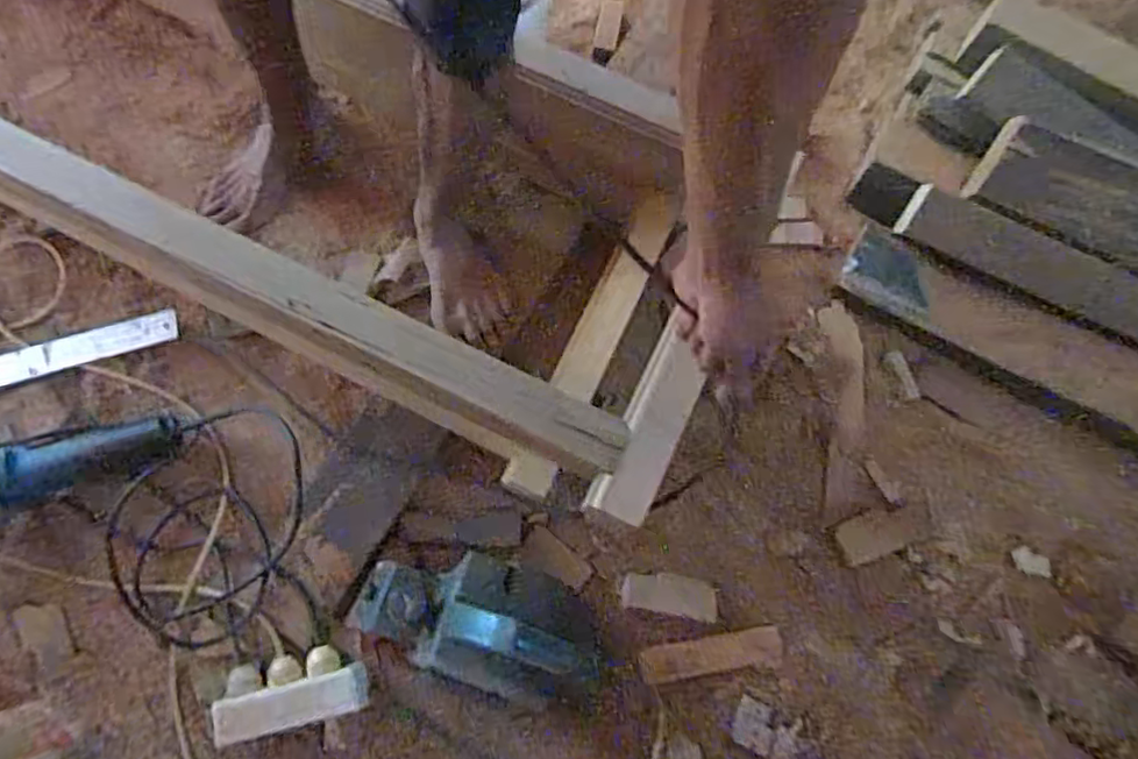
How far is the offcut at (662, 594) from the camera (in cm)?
87.0
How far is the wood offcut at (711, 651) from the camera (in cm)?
83.8
